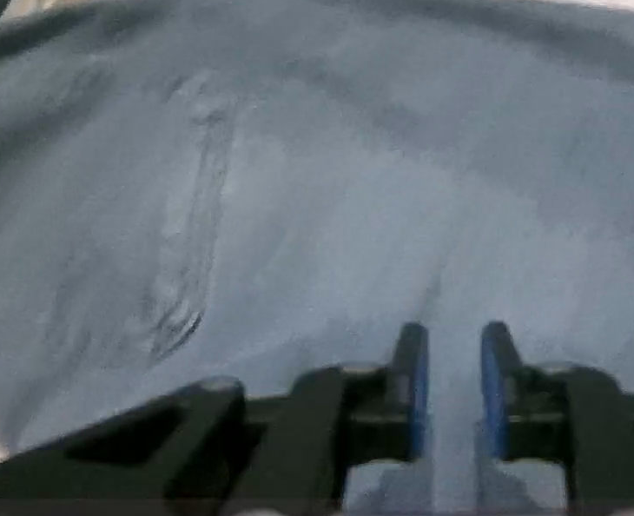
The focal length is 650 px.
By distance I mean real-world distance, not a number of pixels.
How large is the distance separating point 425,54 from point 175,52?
0.133 metres

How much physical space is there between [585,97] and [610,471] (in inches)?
10.15

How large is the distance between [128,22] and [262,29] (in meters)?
0.075

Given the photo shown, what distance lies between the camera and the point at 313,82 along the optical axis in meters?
0.309

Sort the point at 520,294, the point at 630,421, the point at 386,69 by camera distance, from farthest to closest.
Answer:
the point at 386,69
the point at 520,294
the point at 630,421

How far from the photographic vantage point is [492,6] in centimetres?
30.4

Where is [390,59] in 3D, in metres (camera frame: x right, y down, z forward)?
(0.035, -0.099, 0.311)

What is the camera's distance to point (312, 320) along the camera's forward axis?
25.2 cm

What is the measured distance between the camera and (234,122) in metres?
0.306

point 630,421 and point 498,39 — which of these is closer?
point 630,421

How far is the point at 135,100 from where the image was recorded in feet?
1.057

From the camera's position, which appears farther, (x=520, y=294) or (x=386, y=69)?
(x=386, y=69)

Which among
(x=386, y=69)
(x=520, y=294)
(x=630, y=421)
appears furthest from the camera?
(x=386, y=69)

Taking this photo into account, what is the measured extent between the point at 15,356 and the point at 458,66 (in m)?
0.258

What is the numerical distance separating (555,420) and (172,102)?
0.273 m

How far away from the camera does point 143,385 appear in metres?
0.256

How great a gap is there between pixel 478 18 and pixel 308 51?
0.090 metres

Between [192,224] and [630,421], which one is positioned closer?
[630,421]

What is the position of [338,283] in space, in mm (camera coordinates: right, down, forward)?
(8, 10, 258)

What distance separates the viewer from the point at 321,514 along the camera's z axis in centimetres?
6.7

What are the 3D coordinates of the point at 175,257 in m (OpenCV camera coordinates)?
(-0.062, 0.001, 0.277)

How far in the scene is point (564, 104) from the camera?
0.284 m

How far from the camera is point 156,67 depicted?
32.6 centimetres
